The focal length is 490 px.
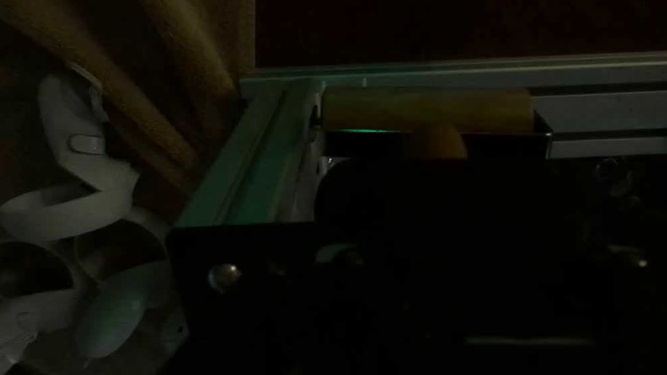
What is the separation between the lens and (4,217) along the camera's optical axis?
39.9cm

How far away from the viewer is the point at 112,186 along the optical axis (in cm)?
41.7

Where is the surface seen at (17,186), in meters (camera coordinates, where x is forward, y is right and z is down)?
(0.470, -0.286, -0.002)

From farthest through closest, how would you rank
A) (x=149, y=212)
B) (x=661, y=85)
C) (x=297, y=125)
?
(x=149, y=212) > (x=661, y=85) > (x=297, y=125)

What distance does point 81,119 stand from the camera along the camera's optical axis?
1.360 feet

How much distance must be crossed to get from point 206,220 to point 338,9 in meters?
0.263

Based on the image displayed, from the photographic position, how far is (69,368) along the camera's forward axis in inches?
22.70

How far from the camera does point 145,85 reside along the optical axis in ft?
1.352

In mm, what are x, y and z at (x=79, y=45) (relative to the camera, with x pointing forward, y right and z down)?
(388, -192, -109)

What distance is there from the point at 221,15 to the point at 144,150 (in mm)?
130

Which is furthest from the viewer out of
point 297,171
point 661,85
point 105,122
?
point 105,122

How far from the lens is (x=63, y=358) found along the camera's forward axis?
1.867 feet

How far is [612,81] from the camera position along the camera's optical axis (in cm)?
37.0

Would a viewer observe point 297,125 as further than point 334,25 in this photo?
No

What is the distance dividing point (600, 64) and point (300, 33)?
0.241m

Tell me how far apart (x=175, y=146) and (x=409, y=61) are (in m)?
0.208

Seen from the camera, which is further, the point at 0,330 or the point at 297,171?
the point at 0,330

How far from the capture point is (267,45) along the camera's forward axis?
412 mm

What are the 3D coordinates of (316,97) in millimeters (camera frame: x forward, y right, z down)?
(355, -12, -65)

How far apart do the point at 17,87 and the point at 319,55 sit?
0.813ft

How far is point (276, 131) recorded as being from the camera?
0.282m
